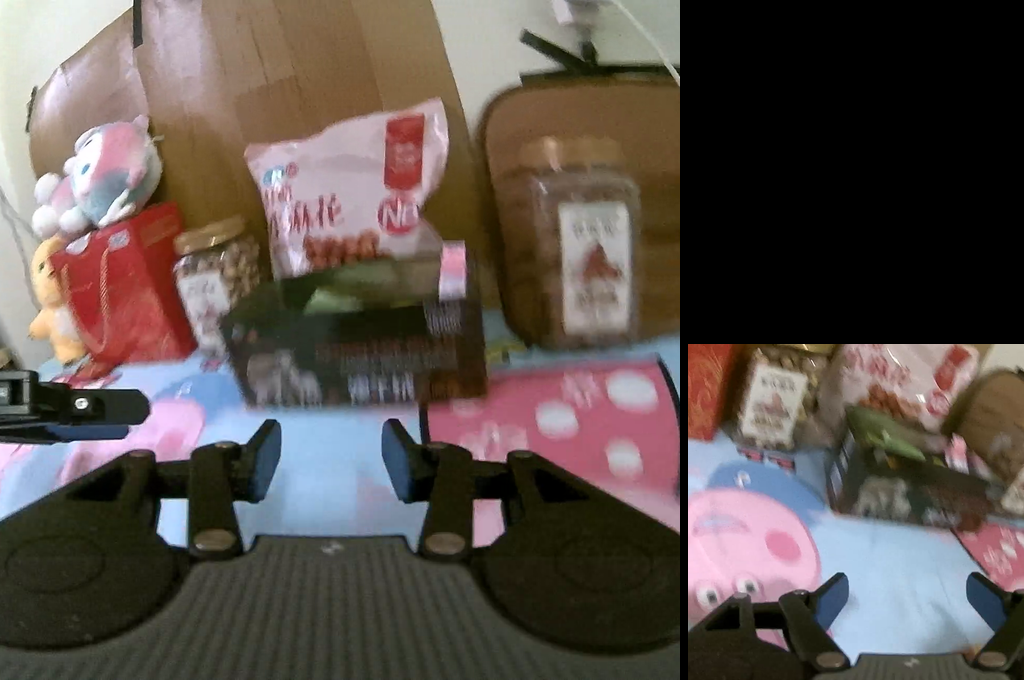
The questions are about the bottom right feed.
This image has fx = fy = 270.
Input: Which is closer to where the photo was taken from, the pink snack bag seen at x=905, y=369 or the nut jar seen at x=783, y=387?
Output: It looks like the nut jar is nearer.
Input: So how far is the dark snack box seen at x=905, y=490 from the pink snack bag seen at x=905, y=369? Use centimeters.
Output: Just about 18.7 centimeters.
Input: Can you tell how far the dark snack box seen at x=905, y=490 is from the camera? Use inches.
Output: Maybe 10.6 inches.
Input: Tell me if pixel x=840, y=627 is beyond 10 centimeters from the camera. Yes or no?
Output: yes
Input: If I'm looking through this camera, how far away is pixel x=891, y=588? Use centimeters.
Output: Approximately 22.3 centimeters.
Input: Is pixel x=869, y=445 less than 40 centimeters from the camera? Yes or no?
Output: yes
